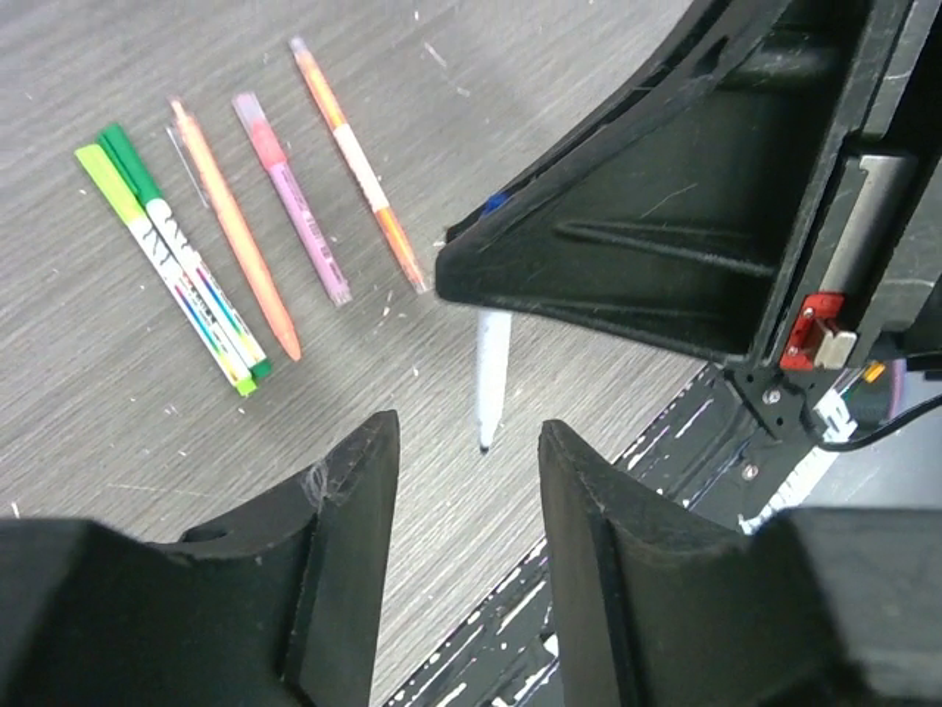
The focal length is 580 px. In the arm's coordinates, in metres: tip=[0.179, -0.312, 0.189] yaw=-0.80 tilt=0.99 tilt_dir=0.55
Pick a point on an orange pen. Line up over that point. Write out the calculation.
Orange pen: pixel (230, 217)
Spot straight below the gripper: (359, 408)
Error right in the picture: about -0.070 m
Error up in the picture: about 0.096 m
Picture right, in the arm's axes = (cos(yaw), sin(yaw)) = (cos(-0.80), sin(-0.80)) = (0.697, -0.717)
Picture up, in the arm's axes = (-sin(yaw), cos(yaw)) = (0.717, 0.697)
Move = error right * picture right + error up * picture up = -0.070 * (0.697, -0.717) + 0.096 * (0.717, 0.697) = (0.020, 0.117) m
Target = tip + move = (0.179, -0.312) + (0.020, 0.117) = (0.199, -0.195) m
Length of the move = sqrt(0.020^2 + 0.117^2) = 0.119 m
Lined up before moving (within 0.02 m)? 0.119 >= 0.02, so no
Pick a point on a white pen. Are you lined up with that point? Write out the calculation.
White pen: pixel (492, 323)
Spot straight below the gripper: (359, 408)
Error right in the picture: about 0.010 m
Error up in the picture: about 0.026 m
Picture right, in the arm's axes = (cos(yaw), sin(yaw)) = (cos(-0.80), sin(-0.80)) = (0.697, -0.717)
Picture up, in the arm's axes = (-sin(yaw), cos(yaw)) = (0.717, 0.697)
Move = error right * picture right + error up * picture up = 0.010 * (0.697, -0.717) + 0.026 * (0.717, 0.697) = (0.026, 0.011) m
Target = tip + move = (0.179, -0.312) + (0.026, 0.011) = (0.205, -0.301) m
Length of the move = sqrt(0.026^2 + 0.011^2) = 0.028 m
Lined up (within 0.02 m)? 0.028 >= 0.02, so no
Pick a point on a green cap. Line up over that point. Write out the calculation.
Green cap: pixel (112, 139)
Spot straight below the gripper: (359, 408)
Error right in the picture: about -0.124 m
Error up in the picture: about 0.128 m
Picture right, in the arm's axes = (cos(yaw), sin(yaw)) = (cos(-0.80), sin(-0.80)) = (0.697, -0.717)
Picture up, in the arm's axes = (-sin(yaw), cos(yaw)) = (0.717, 0.697)
Move = error right * picture right + error up * picture up = -0.124 * (0.697, -0.717) + 0.128 * (0.717, 0.697) = (0.005, 0.178) m
Target = tip + move = (0.179, -0.312) + (0.005, 0.178) = (0.184, -0.134) m
Length of the move = sqrt(0.005^2 + 0.178^2) = 0.178 m
Lined up before moving (within 0.02 m)? 0.178 >= 0.02, so no
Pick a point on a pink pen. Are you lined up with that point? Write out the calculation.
Pink pen: pixel (246, 106)
Spot straight below the gripper: (359, 408)
Error right in the picture: about -0.065 m
Error up in the picture: about 0.156 m
Picture right, in the arm's axes = (cos(yaw), sin(yaw)) = (cos(-0.80), sin(-0.80)) = (0.697, -0.717)
Picture up, in the arm's axes = (-sin(yaw), cos(yaw)) = (0.717, 0.697)
Move = error right * picture right + error up * picture up = -0.065 * (0.697, -0.717) + 0.156 * (0.717, 0.697) = (0.067, 0.155) m
Target = tip + move = (0.179, -0.312) + (0.067, 0.155) = (0.246, -0.157) m
Length of the move = sqrt(0.067^2 + 0.155^2) = 0.169 m
Lined up (within 0.02 m)? 0.169 >= 0.02, so no
